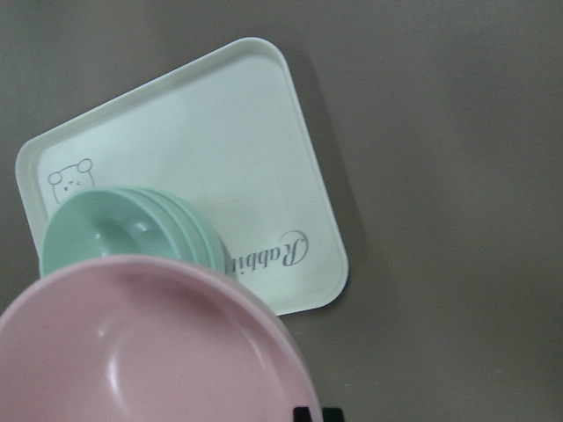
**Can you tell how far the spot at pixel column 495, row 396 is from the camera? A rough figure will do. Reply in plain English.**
The spot at pixel column 495, row 396 has a depth from the camera of 11 in.

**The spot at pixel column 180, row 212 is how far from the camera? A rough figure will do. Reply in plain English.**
Looking through the camera, the spot at pixel column 180, row 212 is about 12 in away.

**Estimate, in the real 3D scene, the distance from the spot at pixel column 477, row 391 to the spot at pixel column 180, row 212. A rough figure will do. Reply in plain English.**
The segment joining the spot at pixel column 477, row 391 and the spot at pixel column 180, row 212 has a length of 10 in.

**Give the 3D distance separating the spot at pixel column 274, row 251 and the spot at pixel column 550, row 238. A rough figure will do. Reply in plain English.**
A straight line from the spot at pixel column 274, row 251 to the spot at pixel column 550, row 238 would be 8 in long.

